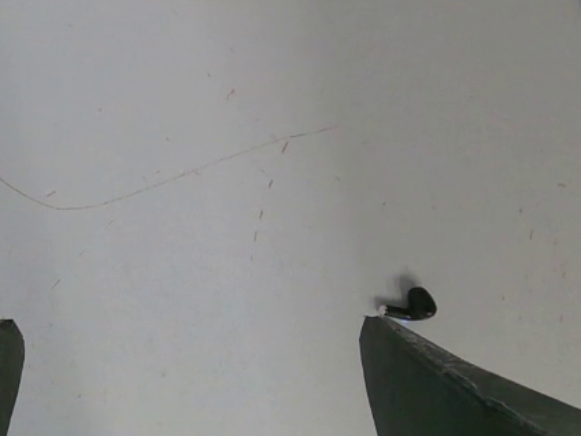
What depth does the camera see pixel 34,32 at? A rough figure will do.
23cm
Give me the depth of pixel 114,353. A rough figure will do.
26cm
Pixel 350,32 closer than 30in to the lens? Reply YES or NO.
YES
